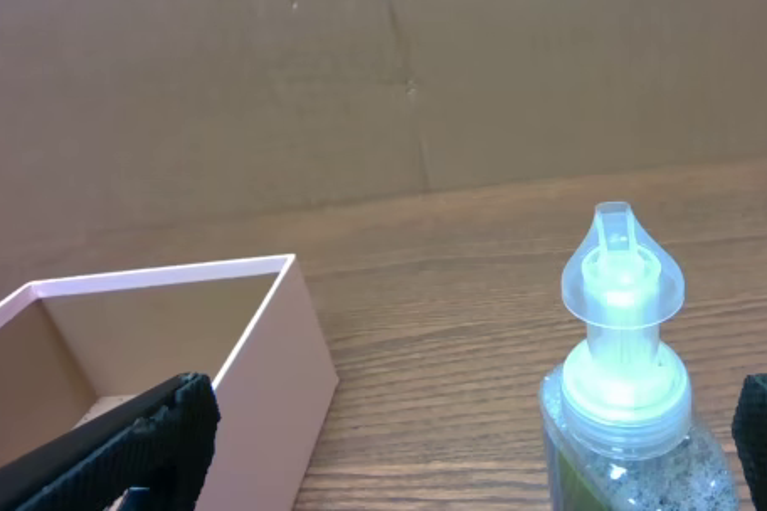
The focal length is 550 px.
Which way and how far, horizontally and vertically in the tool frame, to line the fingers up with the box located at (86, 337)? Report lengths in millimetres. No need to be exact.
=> left 263, down 165
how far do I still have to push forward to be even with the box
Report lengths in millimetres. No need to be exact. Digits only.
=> 227
